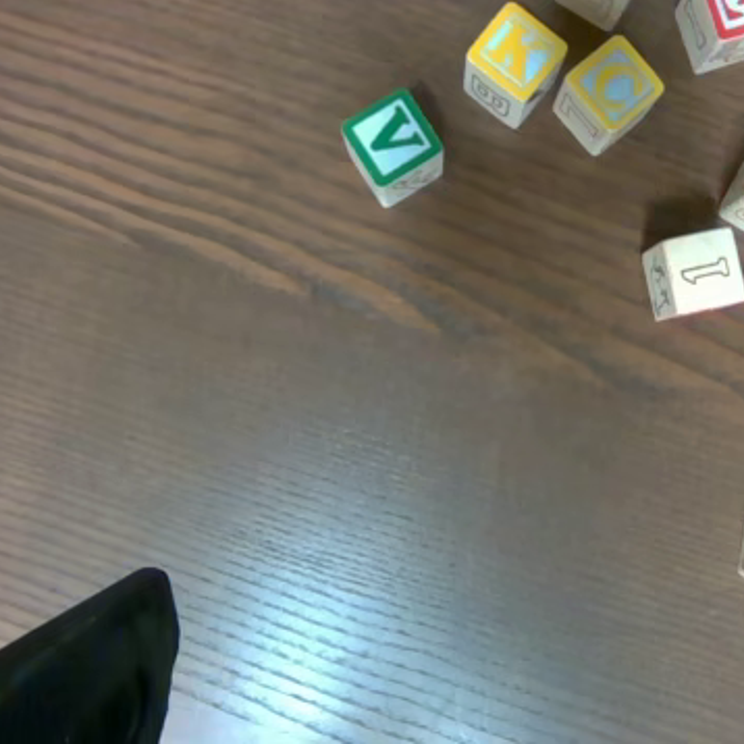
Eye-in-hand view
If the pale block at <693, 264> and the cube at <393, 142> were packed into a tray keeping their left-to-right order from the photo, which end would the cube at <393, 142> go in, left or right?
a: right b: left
b
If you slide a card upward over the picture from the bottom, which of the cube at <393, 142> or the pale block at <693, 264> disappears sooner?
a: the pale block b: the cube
a
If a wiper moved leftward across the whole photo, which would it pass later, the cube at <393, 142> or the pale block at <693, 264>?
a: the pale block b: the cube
b
